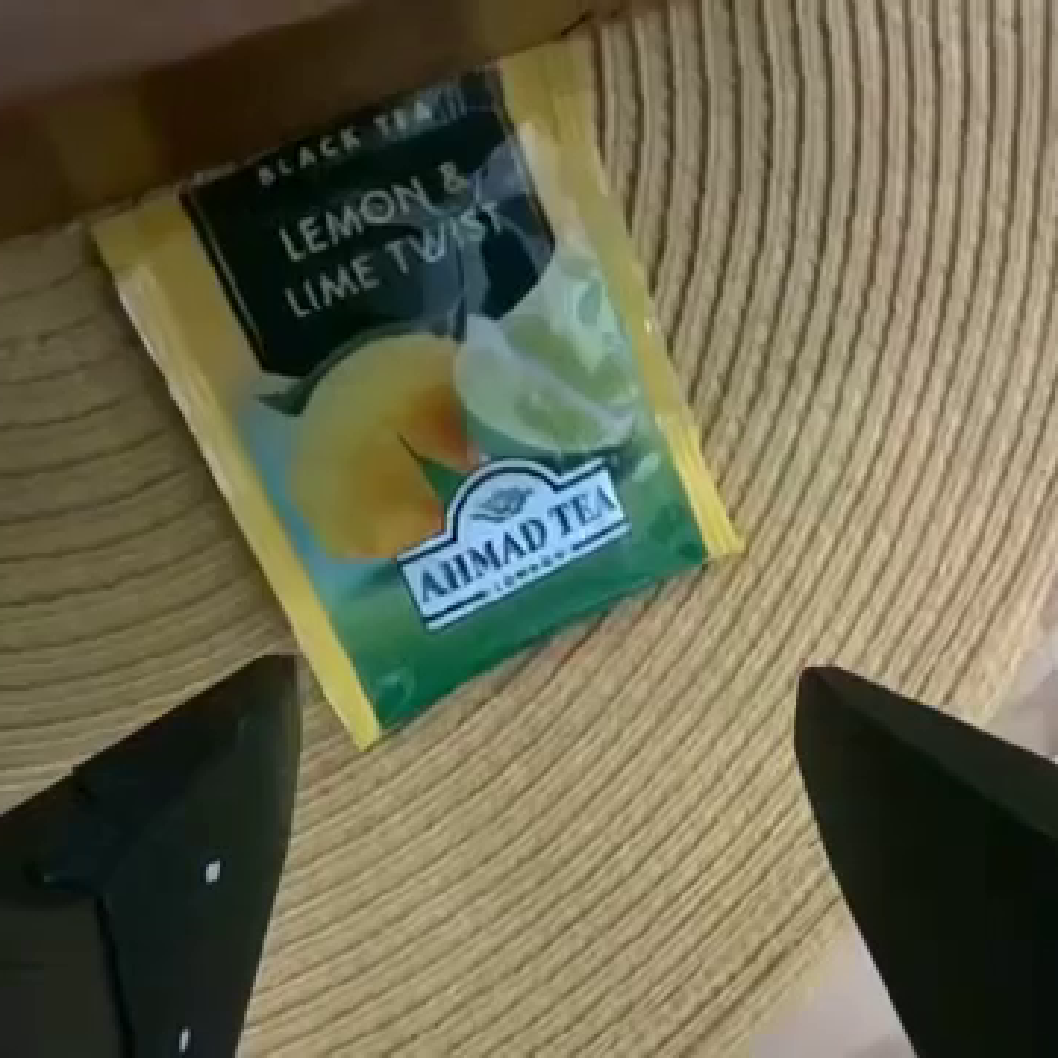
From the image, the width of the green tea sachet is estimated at 0.066 m.
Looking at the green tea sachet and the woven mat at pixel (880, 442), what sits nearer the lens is the green tea sachet.
